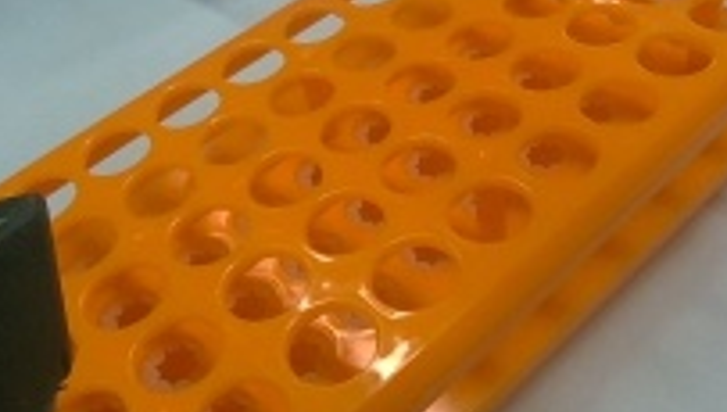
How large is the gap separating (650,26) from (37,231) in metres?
0.17

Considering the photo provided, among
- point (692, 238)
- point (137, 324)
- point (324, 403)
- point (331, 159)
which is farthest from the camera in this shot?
point (692, 238)

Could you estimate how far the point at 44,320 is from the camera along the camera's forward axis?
0.09 metres

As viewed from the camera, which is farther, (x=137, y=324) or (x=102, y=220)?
(x=102, y=220)

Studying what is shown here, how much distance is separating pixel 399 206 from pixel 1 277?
105mm

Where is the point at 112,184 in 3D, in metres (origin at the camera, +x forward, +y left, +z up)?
(0.195, 0.062, 0.005)

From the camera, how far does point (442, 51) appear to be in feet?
0.68

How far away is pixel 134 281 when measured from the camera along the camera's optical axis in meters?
0.18

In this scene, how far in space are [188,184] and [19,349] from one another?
116 millimetres

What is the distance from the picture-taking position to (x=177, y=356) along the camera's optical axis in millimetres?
162

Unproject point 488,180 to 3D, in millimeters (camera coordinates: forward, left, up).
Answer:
(174, -28, 6)

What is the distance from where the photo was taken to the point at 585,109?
0.620 feet

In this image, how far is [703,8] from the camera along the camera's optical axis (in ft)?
0.68

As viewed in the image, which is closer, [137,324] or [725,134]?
[137,324]

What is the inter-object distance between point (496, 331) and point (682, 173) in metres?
0.07

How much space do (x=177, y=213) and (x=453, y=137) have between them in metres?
0.07

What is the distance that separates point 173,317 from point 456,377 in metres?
0.06

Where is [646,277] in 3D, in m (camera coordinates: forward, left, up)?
(0.205, -0.076, -0.019)

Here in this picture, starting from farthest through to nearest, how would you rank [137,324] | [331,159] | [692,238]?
[692,238]
[331,159]
[137,324]

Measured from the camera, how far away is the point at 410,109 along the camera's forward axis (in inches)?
7.68

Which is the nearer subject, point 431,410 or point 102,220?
point 431,410

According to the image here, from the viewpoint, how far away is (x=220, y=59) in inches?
8.89

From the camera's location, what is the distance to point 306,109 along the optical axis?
21.7 cm
